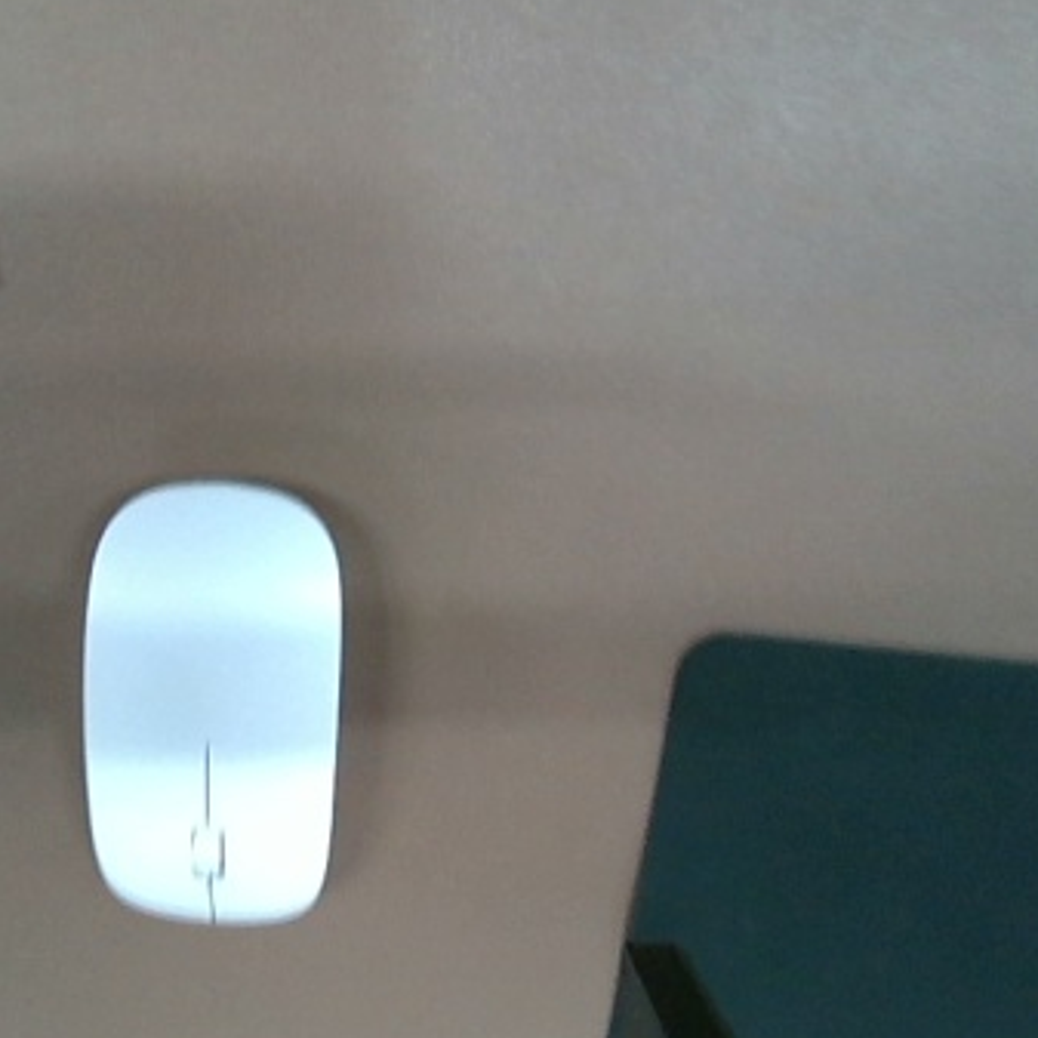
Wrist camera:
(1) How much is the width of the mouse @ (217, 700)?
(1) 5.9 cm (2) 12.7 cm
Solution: (1)
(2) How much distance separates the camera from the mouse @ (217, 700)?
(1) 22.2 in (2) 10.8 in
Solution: (2)
